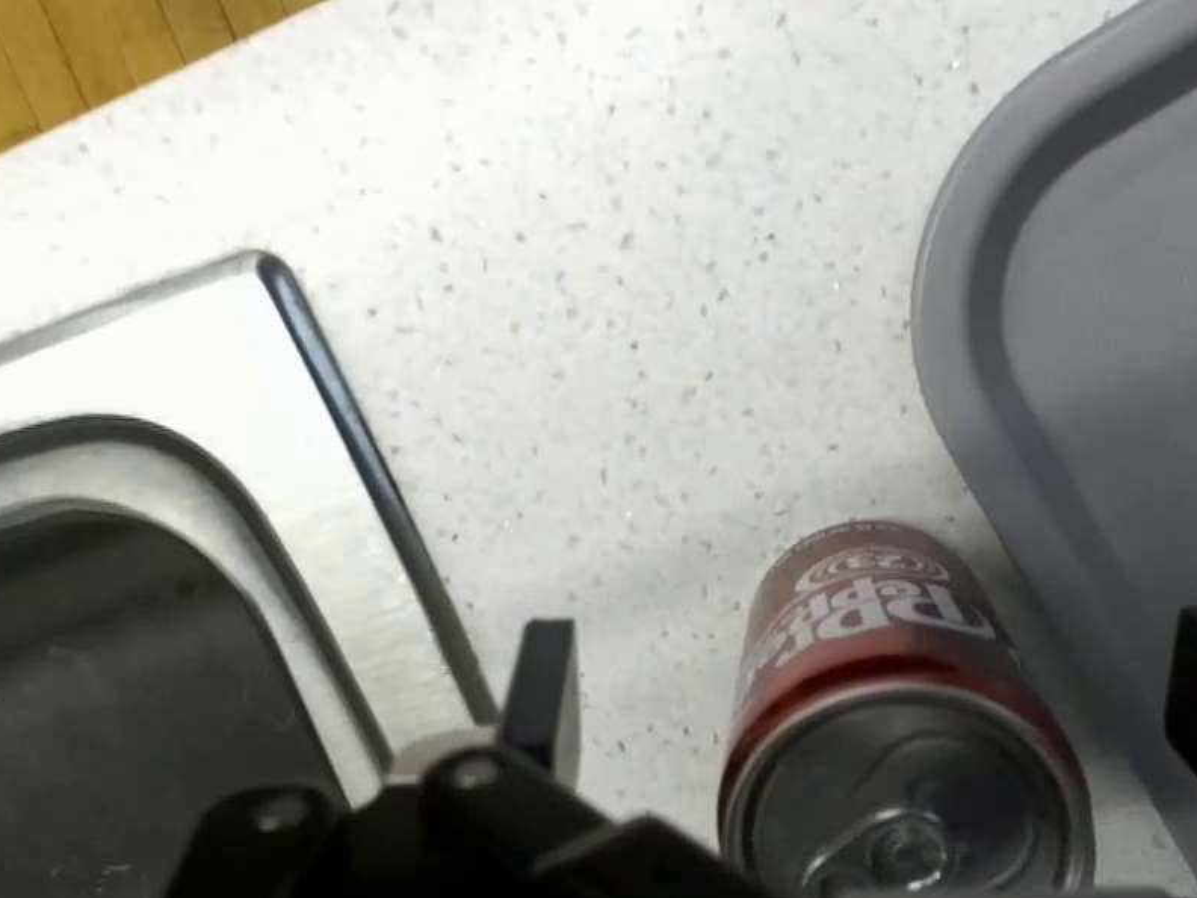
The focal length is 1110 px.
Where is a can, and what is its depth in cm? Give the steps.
Position in the image: (903, 788)
Edge pixels: (735, 720), (1040, 699)
Size in pixels = sqrt((1040 - 735)^2 + (720 - 699)^2) = 306 px
True size ≈ 4.6 cm
Depth = focal length * true size / size in pixels = 1110 * 4.6 / 306 = 16.7 cm
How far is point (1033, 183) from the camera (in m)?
0.234
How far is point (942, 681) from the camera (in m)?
0.162
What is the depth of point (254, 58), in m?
0.250
